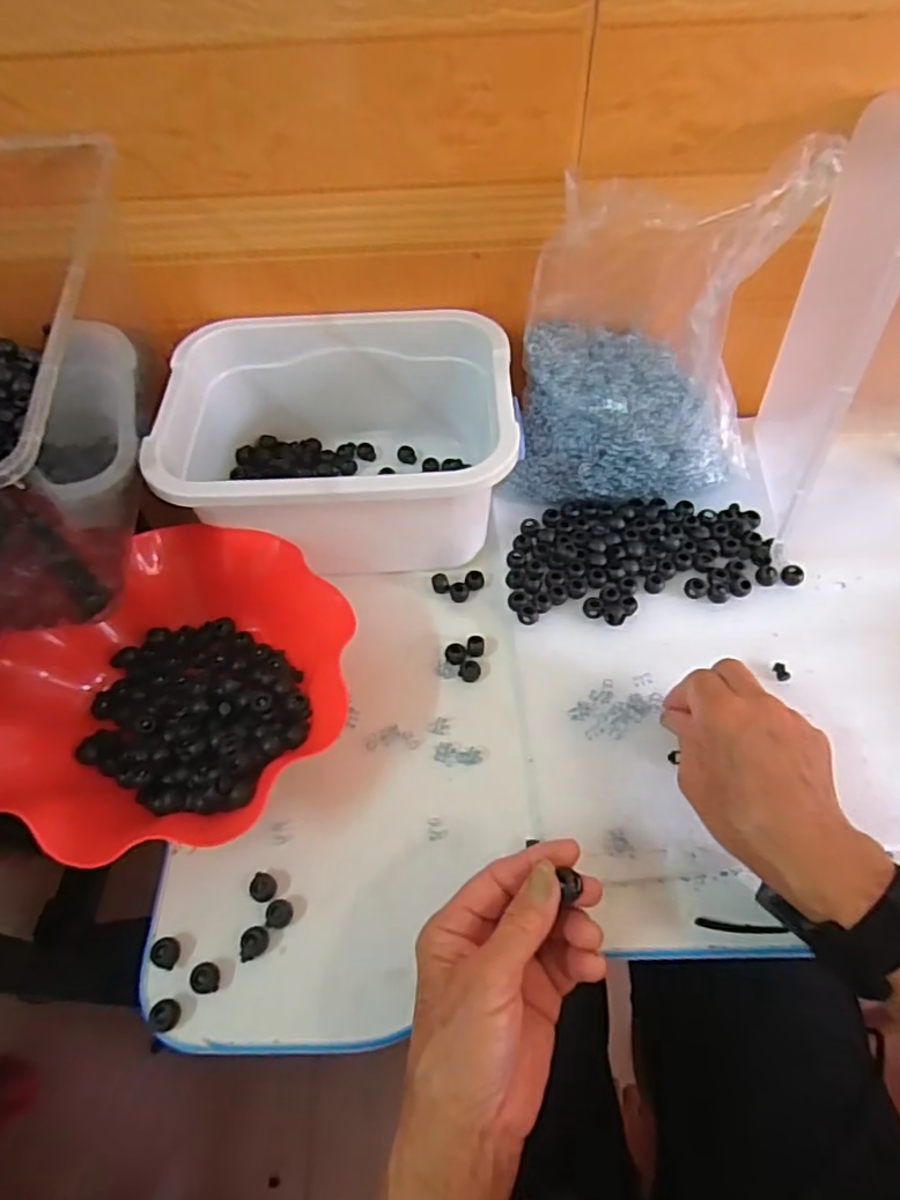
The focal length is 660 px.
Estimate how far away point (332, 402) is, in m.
0.454
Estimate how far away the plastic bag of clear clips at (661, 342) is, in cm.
47.1
